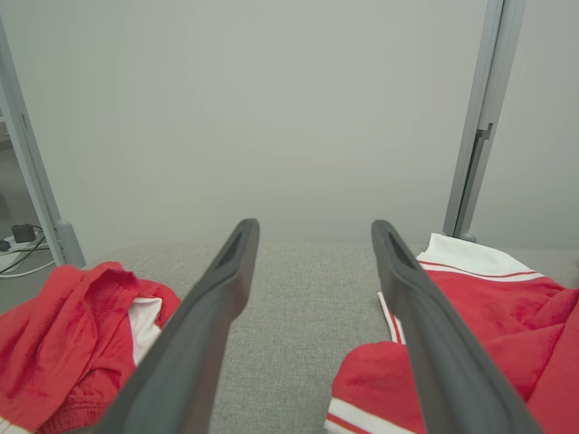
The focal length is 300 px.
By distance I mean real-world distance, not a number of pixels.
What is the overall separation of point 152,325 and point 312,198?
483 mm

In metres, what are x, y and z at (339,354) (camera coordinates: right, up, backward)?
(0.041, -0.114, -0.242)

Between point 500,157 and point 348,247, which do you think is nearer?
point 348,247

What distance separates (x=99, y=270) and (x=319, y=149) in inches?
19.11

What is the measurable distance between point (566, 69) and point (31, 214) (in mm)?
2002

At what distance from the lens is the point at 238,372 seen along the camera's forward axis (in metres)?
0.236

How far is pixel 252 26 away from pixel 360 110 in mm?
264

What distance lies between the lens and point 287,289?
32.8cm

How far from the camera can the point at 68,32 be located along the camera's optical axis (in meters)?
0.614

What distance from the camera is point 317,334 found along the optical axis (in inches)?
10.42

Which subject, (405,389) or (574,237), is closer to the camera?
(405,389)

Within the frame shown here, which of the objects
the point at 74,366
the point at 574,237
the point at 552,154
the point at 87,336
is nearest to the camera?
the point at 74,366

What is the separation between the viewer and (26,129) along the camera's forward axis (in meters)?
0.720

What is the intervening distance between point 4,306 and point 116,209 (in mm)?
483

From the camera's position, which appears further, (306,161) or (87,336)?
(306,161)

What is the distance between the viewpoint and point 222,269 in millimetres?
82

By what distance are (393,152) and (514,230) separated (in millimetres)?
361

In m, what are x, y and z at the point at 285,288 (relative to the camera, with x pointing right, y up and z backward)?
(-0.003, -0.078, -0.328)

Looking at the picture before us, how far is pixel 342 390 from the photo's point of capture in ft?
0.570

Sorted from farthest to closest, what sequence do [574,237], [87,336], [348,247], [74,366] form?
[574,237], [348,247], [87,336], [74,366]

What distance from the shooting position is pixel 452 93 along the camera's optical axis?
55.4 centimetres

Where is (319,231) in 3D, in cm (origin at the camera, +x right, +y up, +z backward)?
(7.5, -3.6, -72.6)

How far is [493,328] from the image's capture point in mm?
239
